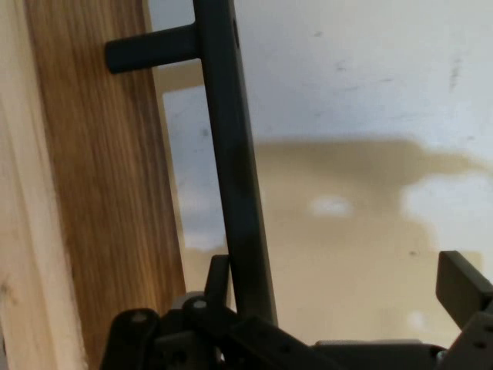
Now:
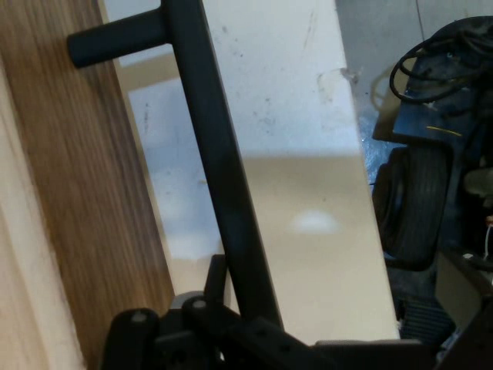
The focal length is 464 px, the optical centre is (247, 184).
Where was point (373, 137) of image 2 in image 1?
out of view
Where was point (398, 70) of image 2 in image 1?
out of view
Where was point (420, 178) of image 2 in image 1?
out of view
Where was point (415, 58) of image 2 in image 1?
out of view
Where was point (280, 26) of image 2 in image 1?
out of view
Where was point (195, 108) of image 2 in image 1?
moved
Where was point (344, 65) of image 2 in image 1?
out of view
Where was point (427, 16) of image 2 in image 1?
out of view
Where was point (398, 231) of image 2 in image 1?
out of view
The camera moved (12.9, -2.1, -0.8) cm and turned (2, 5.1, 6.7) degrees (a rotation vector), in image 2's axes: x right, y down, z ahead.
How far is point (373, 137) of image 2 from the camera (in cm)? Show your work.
Same point in image 1: out of view, so can't triangulate
Depth by eye ≈ 76.8 cm
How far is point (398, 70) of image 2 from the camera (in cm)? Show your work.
Same point in image 1: out of view, so can't triangulate
Depth by eye ≈ 69.0 cm
